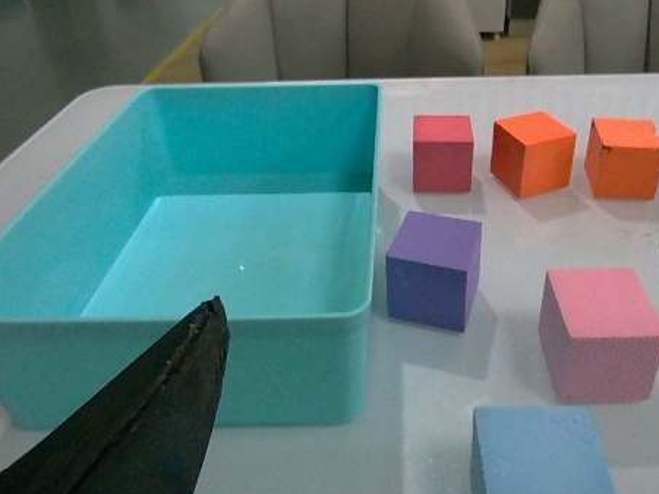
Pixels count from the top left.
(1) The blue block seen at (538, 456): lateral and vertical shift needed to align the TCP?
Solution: It needs 5.9 cm right and 18.8 cm down.
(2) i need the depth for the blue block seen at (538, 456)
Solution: That's 27.7 cm.
